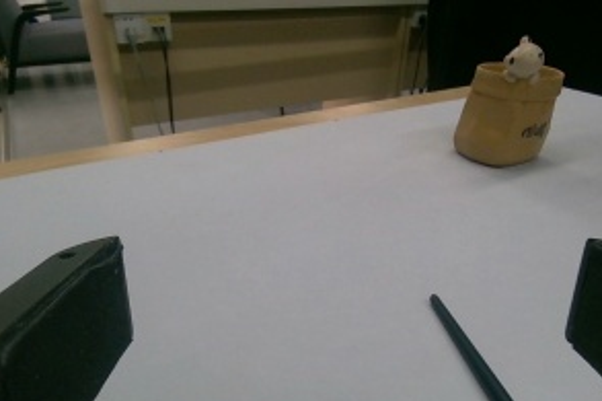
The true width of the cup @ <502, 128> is 7cm.
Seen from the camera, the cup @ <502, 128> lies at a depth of 38cm.
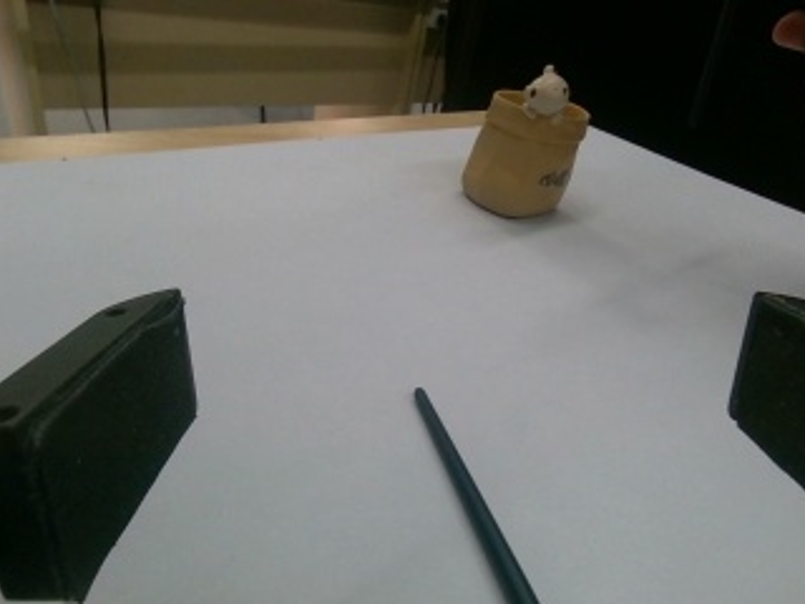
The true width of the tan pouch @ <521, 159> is 7cm.
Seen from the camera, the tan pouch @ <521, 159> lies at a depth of 38cm.
